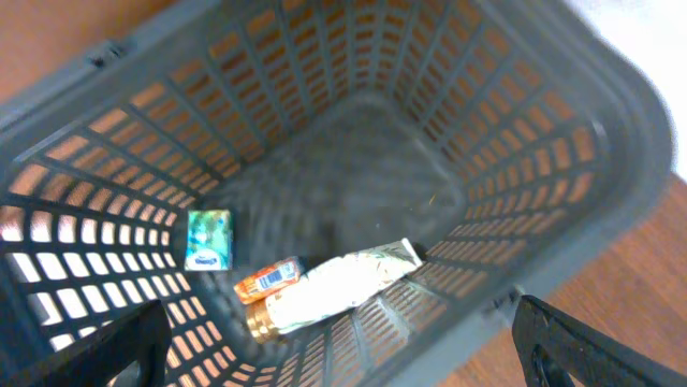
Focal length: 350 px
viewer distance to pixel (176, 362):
31.3 cm
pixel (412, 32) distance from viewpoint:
35.9 cm
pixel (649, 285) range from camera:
47.1 cm
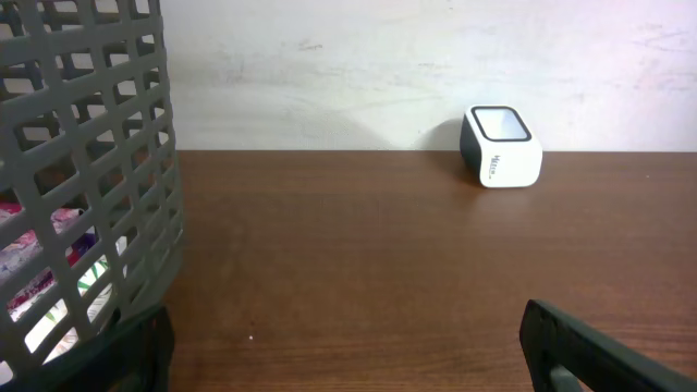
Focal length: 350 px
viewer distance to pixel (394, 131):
62.2 cm
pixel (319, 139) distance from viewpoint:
62.8 cm
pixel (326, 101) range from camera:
59.4 cm
